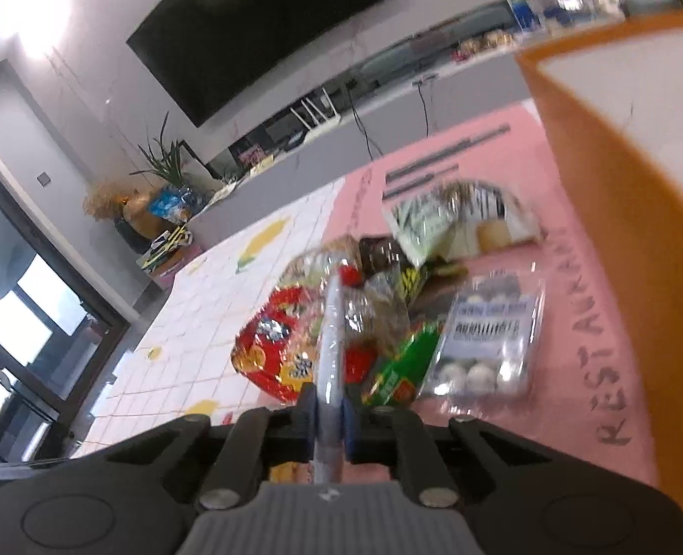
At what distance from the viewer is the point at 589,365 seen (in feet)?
0.500

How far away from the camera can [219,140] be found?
74.05 inches

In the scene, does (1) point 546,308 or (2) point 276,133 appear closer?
(1) point 546,308

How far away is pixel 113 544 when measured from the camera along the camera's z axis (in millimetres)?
37

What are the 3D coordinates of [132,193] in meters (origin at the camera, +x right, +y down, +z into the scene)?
(-1.380, -0.579, 2.163)

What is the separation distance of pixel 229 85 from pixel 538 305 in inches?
70.66

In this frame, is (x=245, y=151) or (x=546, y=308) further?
(x=245, y=151)

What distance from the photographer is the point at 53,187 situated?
201.4 cm

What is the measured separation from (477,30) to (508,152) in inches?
57.29

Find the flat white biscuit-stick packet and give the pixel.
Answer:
(332, 345)

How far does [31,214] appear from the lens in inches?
72.94

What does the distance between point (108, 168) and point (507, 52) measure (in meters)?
2.407

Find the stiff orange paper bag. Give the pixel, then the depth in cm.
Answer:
(645,247), 9.5 cm

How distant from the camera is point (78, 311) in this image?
7.642ft

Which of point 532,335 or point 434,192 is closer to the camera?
point 532,335

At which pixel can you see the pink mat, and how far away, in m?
(584, 316), 0.174 m

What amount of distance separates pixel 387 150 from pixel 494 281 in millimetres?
1371

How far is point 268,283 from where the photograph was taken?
0.437m

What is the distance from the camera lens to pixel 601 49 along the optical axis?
18.5cm

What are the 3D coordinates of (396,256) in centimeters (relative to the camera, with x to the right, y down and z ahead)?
(4.0, -1.5, 26.9)
